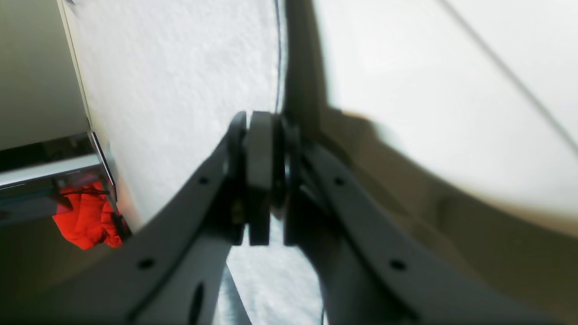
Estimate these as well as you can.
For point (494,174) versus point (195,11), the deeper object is point (195,11).
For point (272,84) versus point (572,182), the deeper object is point (272,84).
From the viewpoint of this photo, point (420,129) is 90 mm away.
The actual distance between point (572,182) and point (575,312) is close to 32 mm.
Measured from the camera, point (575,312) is 76 mm away.
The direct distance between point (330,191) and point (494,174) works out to 39 mm.
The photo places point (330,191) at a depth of 79 mm.
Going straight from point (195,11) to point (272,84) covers 74 mm.
